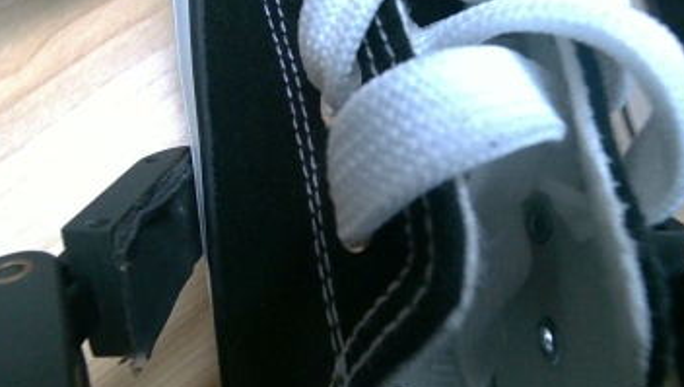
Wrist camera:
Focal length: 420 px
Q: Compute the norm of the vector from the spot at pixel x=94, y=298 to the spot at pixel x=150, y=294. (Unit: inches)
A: approx. 0.4 in
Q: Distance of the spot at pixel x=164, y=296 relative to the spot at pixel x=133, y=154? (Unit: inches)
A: approx. 2.6 in
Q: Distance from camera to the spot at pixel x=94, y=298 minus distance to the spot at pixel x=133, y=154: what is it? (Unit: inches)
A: approx. -2.4 in
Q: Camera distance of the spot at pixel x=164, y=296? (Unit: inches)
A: approx. 3.3 in
